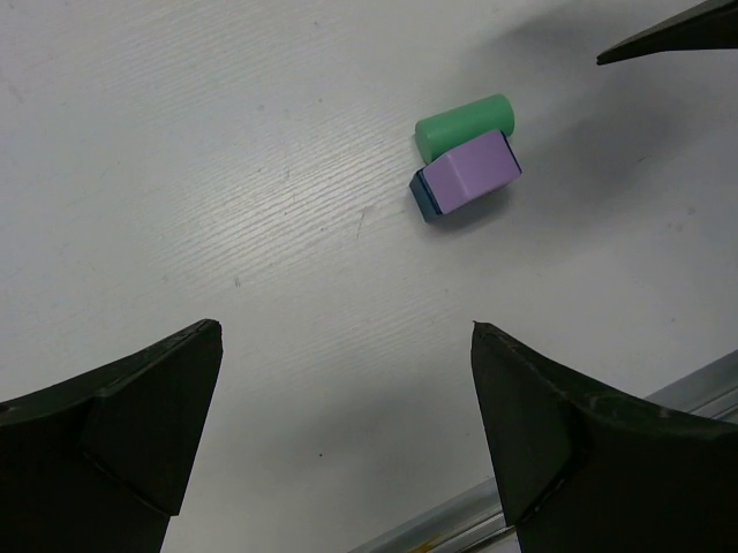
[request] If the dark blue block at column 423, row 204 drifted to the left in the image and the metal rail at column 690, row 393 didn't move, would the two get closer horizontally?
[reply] no
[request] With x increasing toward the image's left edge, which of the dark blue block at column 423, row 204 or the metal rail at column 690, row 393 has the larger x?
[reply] the dark blue block
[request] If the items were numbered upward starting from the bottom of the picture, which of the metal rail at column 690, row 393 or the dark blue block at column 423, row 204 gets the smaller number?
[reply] the metal rail
